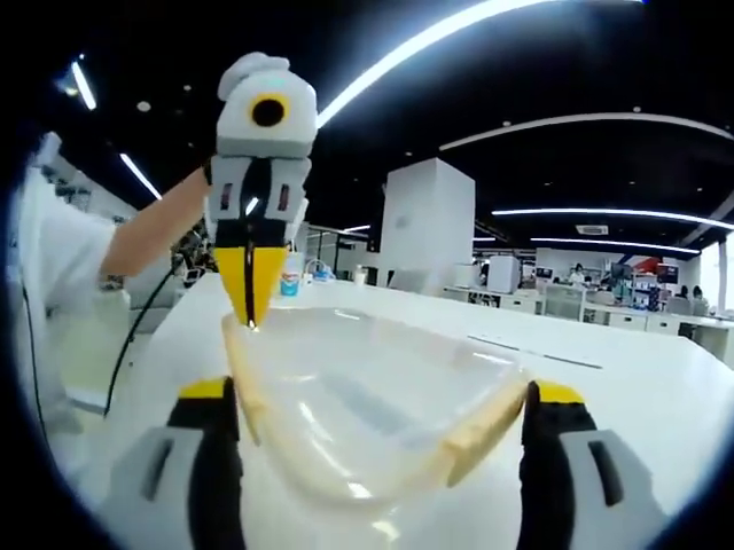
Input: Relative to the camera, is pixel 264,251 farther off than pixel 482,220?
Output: No.
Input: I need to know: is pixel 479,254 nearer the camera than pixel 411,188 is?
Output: No.
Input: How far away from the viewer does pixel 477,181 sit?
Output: 12.3 ft.
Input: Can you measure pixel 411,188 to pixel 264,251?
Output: 12.0 ft.
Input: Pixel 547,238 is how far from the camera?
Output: 15.3 ft.
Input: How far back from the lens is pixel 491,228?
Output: 16.4 ft.
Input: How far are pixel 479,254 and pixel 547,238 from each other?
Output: 5.9 ft.
